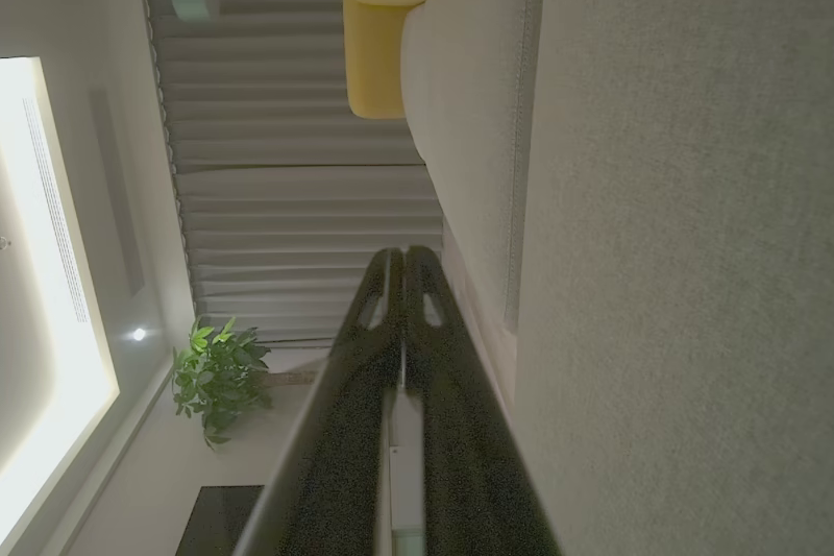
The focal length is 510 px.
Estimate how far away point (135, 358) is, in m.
3.823
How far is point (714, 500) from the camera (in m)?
0.181
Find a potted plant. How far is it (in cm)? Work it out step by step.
Location: (219, 364)
Opposite edges: (189, 336), (247, 410)
Apparent size = √((247 − 189)² + (410 − 336)²) = 94 px
Real size ≈ 67.3 cm
Depth = focal length × real size / apparent size = 510 × 67.3 / 94 = 365.1 cm
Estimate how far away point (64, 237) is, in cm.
295.4
